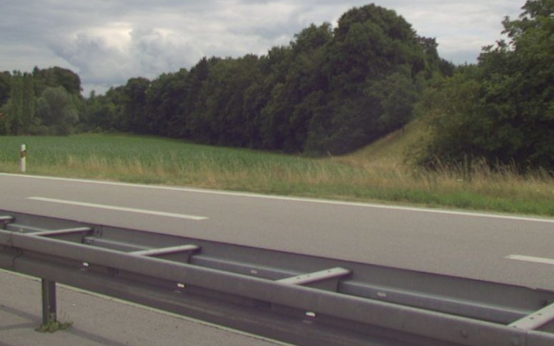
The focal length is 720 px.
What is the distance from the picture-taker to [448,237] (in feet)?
36.8

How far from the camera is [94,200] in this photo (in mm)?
16976

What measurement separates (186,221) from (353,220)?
3.01m

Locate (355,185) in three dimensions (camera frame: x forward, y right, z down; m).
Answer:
(20.91, 2.28, 0.33)

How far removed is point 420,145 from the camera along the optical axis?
114 feet

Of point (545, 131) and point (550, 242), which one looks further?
point (545, 131)

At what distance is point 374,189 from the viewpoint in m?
19.8

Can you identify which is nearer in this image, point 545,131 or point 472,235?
point 472,235

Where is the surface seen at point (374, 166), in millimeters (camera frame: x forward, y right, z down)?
(22374, 3023, -197)

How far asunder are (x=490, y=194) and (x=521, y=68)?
14329 millimetres

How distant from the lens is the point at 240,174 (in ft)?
85.3

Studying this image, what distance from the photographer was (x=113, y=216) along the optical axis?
45.9 ft

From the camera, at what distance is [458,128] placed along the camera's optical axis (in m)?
32.5

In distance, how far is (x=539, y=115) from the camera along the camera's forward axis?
30.3 metres

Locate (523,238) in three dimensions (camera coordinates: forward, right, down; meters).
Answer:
(10.83, 3.66, 0.93)

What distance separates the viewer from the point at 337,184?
76.4ft

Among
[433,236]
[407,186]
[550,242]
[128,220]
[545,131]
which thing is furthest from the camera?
[545,131]

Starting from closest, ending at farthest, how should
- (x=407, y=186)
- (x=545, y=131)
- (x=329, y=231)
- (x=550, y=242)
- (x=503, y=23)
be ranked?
(x=550, y=242), (x=329, y=231), (x=407, y=186), (x=545, y=131), (x=503, y=23)

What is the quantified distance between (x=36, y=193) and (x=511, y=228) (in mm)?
12336

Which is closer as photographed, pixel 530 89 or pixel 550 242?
pixel 550 242

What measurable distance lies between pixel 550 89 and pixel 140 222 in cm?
2277

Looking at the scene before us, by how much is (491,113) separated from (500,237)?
71.1ft

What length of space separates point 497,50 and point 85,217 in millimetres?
24404
